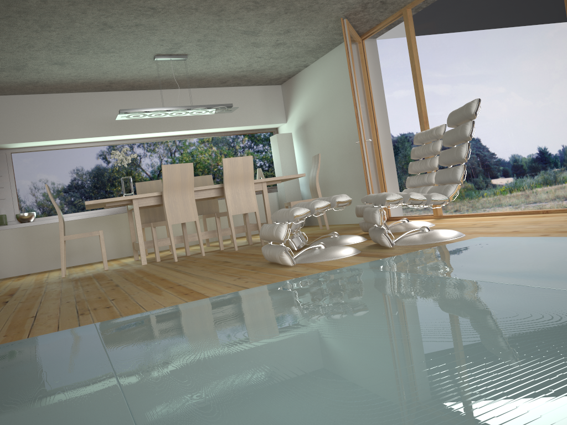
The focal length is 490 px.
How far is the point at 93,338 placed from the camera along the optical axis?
2022 millimetres

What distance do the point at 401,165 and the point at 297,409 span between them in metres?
19.5

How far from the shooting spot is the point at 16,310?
3244 millimetres

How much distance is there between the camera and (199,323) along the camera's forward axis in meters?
2.02

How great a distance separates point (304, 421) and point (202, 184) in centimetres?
642

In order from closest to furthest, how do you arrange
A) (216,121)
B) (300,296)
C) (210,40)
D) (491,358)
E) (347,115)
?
(491,358)
(300,296)
(210,40)
(347,115)
(216,121)

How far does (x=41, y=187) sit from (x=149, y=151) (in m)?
1.65

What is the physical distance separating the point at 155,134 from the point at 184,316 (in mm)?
5843

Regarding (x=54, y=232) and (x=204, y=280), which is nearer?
(x=204, y=280)

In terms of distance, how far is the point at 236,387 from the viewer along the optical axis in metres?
1.23

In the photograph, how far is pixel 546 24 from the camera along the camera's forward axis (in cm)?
412

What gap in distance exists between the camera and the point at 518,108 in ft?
14.7

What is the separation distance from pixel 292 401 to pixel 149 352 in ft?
2.52

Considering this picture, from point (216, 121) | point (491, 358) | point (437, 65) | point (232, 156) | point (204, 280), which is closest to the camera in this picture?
point (491, 358)

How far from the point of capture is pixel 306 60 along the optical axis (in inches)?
281

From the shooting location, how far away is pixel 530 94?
4337mm

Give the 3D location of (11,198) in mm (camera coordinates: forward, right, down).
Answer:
(6948, -3845, 9)

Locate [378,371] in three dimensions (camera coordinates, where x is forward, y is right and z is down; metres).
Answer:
(1.19, 0.23, 0.42)

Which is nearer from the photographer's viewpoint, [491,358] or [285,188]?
[491,358]

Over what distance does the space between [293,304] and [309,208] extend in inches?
54.6

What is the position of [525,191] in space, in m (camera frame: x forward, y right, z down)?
(4.51, 2.23, -0.06)

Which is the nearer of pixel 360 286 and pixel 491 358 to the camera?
pixel 491 358

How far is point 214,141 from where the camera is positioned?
8.32 m
